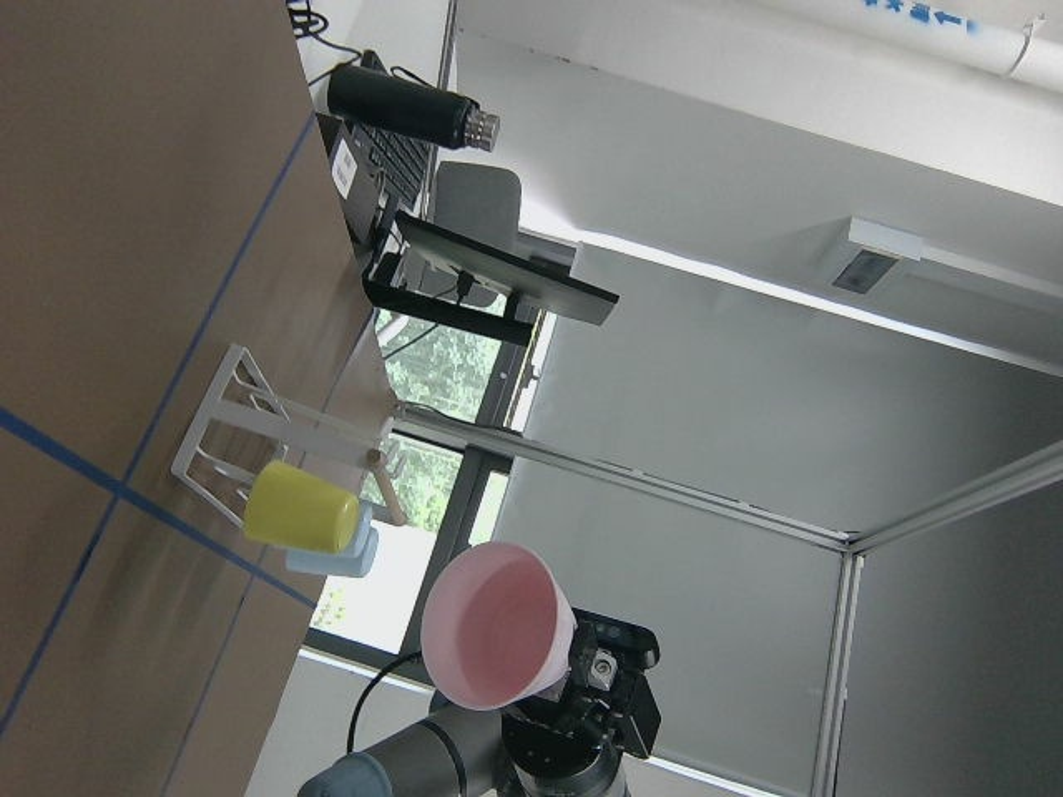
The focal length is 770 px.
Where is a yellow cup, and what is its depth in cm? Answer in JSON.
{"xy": [296, 510], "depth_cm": 68.1}
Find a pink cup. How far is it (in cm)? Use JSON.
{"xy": [500, 621], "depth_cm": 55.2}
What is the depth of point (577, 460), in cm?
148.2
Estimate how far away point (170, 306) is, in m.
0.604
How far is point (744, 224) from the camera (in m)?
2.686
